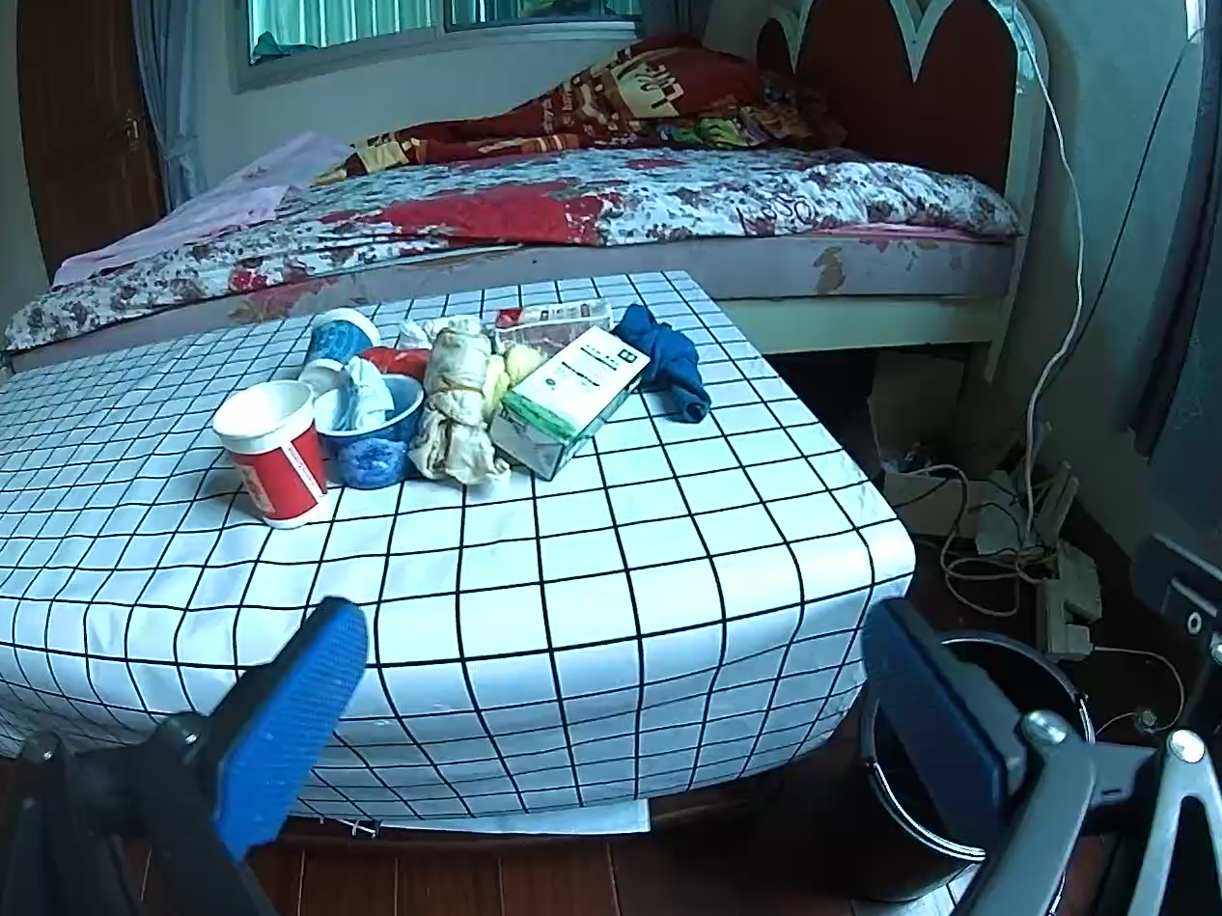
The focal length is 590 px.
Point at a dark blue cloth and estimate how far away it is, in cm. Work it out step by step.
Position in the image: (670, 366)
Edges: (618, 323), (711, 405)
Apparent span = √((711 − 618)² + (405 − 323)²) = 124 px
Actual span ≈ 9.9 cm
Distance from the camera = focal length × actual span / apparent span = 590 × 9.9 / 124 = 47.1 cm
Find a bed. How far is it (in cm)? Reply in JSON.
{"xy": [626, 211], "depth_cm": 77.4}
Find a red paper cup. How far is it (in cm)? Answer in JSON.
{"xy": [276, 453], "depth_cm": 31.4}
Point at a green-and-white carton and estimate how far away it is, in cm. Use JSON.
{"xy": [573, 400], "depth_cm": 38.5}
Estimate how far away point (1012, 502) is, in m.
0.848
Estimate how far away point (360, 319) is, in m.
0.499
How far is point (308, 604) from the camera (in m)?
0.292
